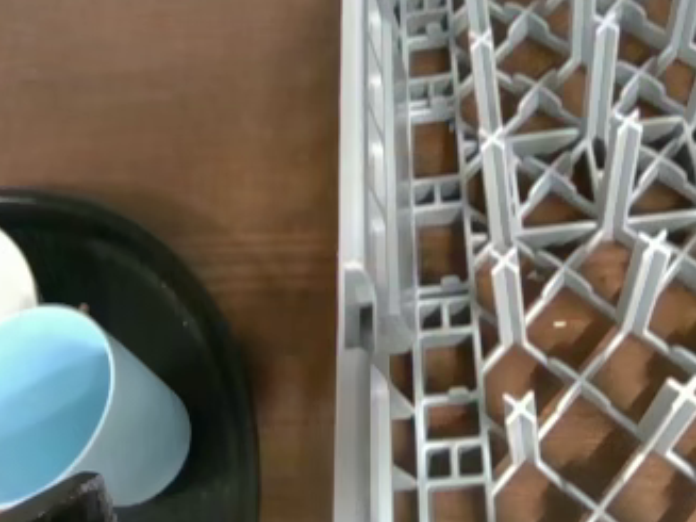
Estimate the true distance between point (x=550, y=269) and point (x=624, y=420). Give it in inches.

3.1

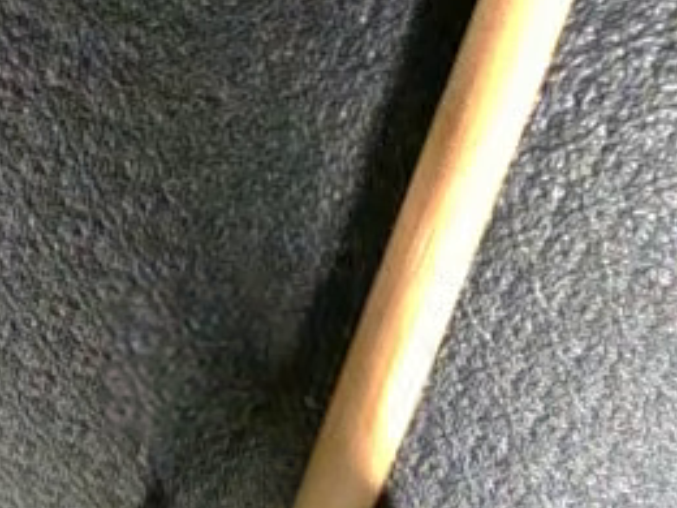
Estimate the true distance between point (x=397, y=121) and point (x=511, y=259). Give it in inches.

0.7

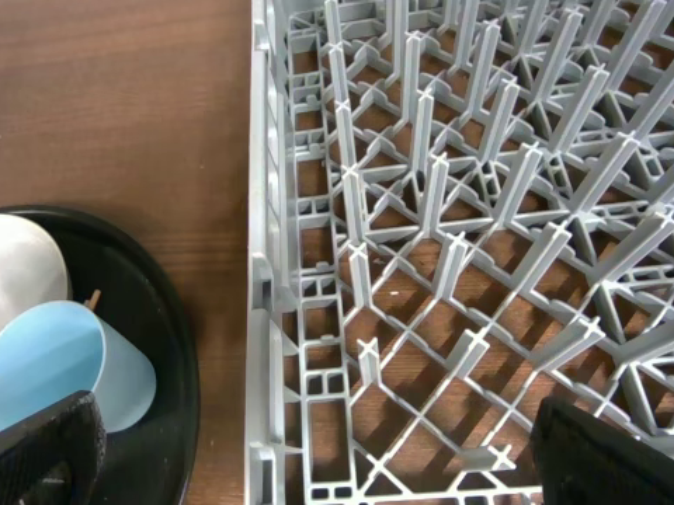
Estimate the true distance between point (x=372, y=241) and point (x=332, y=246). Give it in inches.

1.3

